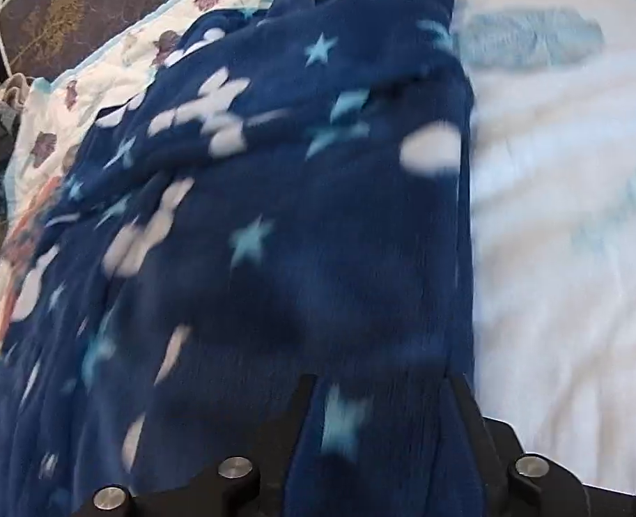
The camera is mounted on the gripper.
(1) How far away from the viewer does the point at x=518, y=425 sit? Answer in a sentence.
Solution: Its depth is about 11.5 centimetres.
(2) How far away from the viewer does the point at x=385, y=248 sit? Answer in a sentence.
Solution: Its depth is about 15.5 centimetres.
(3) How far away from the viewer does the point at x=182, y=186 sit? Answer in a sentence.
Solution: Its depth is about 27.2 centimetres.
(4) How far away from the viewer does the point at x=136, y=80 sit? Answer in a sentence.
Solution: Its depth is about 78.0 centimetres.
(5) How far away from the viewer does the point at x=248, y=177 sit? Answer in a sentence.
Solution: Its depth is about 24.3 centimetres.
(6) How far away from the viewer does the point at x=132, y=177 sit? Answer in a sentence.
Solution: Its depth is about 31.1 centimetres.
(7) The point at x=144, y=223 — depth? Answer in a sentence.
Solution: I'd estimate 26.4 centimetres.
